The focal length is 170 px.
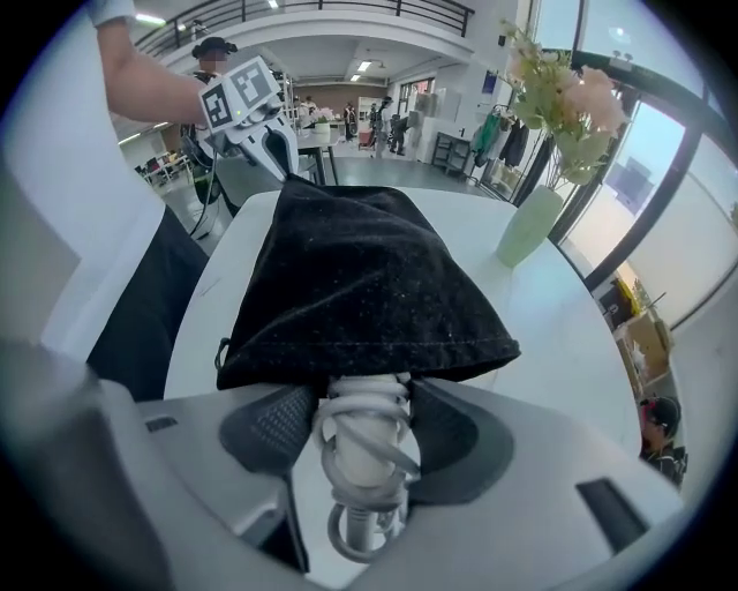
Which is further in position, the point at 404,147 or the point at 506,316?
the point at 404,147

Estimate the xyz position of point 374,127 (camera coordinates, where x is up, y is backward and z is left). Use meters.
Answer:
(3.559, -3.051, -0.189)

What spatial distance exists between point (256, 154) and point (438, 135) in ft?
13.416

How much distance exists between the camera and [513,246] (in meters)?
0.207

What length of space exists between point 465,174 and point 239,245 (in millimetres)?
3828

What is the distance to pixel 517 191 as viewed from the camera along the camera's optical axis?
1.959 m

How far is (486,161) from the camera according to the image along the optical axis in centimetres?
211.5

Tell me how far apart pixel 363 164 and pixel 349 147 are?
1046 millimetres

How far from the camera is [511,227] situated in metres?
0.204

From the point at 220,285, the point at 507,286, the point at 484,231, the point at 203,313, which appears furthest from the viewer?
the point at 484,231

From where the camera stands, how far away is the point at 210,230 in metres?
1.530

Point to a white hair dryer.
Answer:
(362,444)

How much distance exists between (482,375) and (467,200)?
39.8cm

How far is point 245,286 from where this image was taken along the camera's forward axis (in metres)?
0.176

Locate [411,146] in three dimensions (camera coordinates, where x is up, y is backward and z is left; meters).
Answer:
(3.293, -3.315, -1.051)

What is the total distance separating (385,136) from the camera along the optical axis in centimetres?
322.3

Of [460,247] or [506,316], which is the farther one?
[460,247]

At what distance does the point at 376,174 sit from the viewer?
255.6 centimetres
